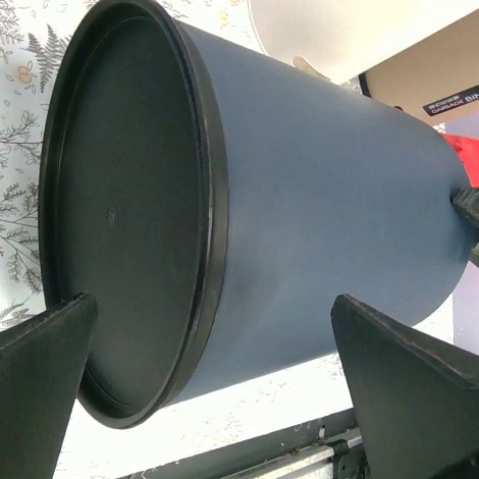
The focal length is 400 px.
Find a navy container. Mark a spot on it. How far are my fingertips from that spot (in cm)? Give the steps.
Where the fingertips would meet: pixel (212, 299), depth ~ 14.9 cm
Navy container: pixel (225, 191), depth ~ 14.8 cm
Ahead = object depth - fingertip depth = 14.8 - 14.9 = -0.1 cm
Right of the fingertips ~ 0.5 cm
Down from the fingertips ~ -4.1 cm
Total distance = sqrt(ahead**2 + right**2 + down**2) = sqrt((-0.1)**2 + 0.5**2 + (-4.1)**2) = 4.1 cm
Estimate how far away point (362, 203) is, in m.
0.202
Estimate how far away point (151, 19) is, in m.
0.185
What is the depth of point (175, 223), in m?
0.177
